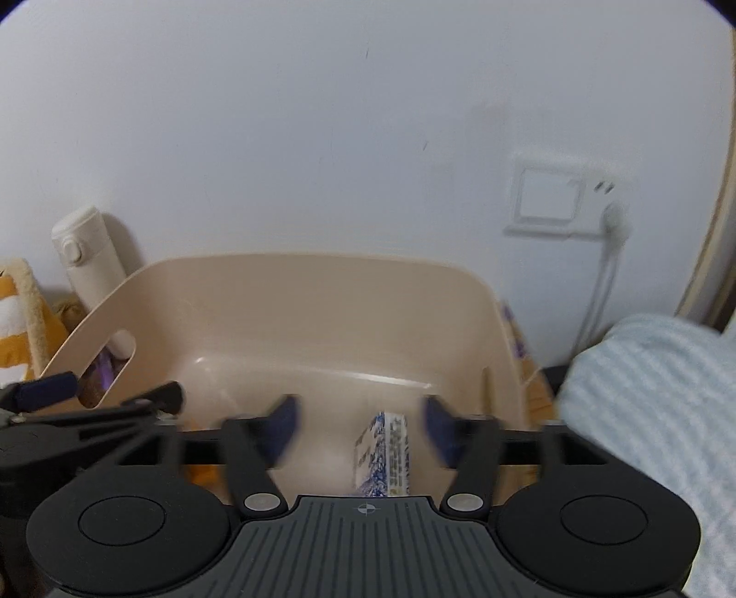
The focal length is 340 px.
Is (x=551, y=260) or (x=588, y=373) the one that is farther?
(x=551, y=260)

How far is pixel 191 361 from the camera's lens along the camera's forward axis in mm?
323

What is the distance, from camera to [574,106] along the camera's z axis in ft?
0.809

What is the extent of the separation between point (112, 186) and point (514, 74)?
1.379ft

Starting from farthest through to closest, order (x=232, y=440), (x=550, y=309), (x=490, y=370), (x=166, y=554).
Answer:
(x=550, y=309) → (x=490, y=370) → (x=232, y=440) → (x=166, y=554)

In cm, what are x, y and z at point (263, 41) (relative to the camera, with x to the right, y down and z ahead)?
(-8.8, -24.0, 20.9)

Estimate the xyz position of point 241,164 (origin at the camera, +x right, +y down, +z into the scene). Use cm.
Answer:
(-11.8, -14.8, 28.3)

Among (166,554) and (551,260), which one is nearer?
(166,554)

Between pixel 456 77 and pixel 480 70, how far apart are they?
24 millimetres

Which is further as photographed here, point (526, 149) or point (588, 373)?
point (588, 373)

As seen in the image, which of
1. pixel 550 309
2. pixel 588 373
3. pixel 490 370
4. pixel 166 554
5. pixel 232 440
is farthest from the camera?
pixel 550 309

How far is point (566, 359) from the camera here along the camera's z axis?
1.537 ft

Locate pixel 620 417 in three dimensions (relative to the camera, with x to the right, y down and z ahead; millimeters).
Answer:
(235, 88, 245)

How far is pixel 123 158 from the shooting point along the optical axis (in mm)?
257

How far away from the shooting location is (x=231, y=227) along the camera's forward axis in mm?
323

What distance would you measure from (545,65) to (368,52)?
0.168 meters

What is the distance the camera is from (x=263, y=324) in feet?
0.974

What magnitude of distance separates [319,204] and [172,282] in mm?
157

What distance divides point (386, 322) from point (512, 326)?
171 mm

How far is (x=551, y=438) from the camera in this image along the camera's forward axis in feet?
0.256

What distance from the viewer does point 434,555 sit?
0.144ft

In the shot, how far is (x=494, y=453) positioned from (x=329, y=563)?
49mm

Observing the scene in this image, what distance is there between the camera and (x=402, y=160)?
29.1cm
